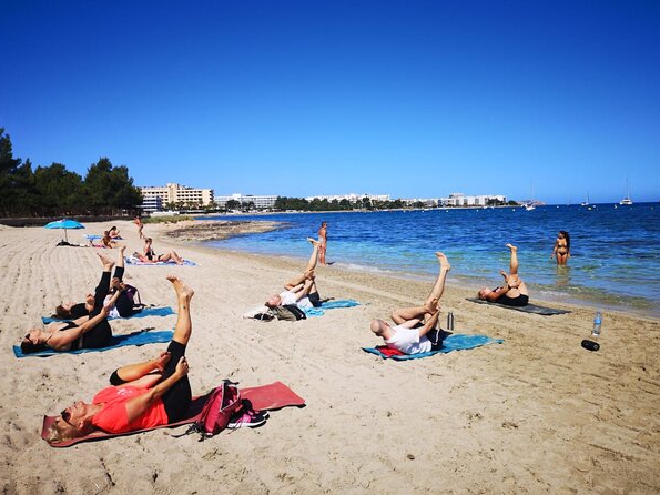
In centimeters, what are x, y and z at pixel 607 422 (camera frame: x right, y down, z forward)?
(268, 169, 410)

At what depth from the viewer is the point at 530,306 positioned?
918cm

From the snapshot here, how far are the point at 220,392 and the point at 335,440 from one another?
3.91ft

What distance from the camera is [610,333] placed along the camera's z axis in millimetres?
7083

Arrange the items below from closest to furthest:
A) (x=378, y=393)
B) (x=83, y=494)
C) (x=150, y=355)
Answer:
(x=83, y=494), (x=378, y=393), (x=150, y=355)

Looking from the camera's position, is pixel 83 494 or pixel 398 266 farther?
pixel 398 266

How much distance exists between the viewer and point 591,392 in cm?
478

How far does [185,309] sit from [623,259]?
60.7 ft

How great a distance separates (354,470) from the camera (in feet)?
11.4

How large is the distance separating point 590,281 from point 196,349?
1136 centimetres

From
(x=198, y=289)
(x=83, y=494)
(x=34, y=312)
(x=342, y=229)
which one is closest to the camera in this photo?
(x=83, y=494)

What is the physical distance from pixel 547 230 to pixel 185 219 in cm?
5901

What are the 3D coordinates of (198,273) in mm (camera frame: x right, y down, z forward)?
(-4314, 857, 14302)

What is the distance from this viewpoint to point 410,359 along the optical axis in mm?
5896

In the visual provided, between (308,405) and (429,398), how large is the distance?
52.1 inches

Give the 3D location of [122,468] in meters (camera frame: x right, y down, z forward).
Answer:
(-1.65, 1.77, 3.50)

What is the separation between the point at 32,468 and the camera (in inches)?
136

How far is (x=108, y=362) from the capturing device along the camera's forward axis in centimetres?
589

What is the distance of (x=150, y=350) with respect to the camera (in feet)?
21.2

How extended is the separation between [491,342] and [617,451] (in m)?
3.09

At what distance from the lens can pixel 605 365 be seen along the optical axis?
5612mm

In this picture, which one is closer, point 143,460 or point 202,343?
point 143,460

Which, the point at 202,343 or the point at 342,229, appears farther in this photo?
the point at 342,229
